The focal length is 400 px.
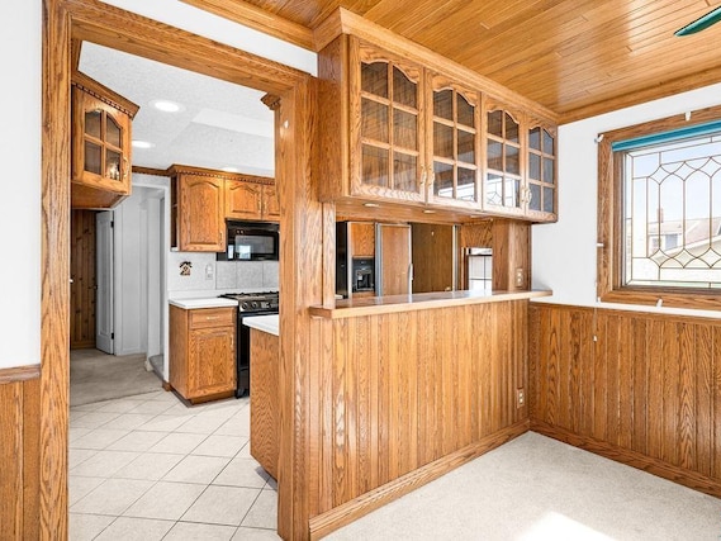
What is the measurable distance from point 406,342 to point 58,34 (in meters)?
2.03

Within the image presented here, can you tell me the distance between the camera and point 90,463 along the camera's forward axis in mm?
2655

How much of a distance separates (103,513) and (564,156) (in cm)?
372

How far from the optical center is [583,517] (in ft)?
6.97

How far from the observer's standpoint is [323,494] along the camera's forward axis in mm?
1987

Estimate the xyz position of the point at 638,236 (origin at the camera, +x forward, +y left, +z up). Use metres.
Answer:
(2.77, -1.87, 0.23)

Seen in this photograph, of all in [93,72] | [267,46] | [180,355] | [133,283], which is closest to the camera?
[267,46]

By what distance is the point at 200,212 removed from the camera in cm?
415

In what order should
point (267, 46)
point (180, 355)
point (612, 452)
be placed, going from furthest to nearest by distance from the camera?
1. point (180, 355)
2. point (612, 452)
3. point (267, 46)

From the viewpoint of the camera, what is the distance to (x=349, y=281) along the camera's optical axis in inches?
202

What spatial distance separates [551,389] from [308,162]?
2.52 m

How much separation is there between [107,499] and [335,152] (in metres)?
2.29

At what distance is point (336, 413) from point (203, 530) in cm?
87

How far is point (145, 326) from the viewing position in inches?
241

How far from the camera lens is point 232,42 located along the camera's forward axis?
5.55ft

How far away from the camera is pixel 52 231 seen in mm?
1310

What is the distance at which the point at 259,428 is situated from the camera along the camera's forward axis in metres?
2.59

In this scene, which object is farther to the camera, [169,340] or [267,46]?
[169,340]

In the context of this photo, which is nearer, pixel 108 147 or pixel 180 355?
pixel 108 147

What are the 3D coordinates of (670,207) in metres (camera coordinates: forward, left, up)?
(2.62, -1.97, 0.40)

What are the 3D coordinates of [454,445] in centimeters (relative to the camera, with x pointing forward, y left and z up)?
(263, -60, -113)

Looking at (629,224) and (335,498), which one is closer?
(335,498)

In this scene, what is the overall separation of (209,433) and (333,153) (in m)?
2.49
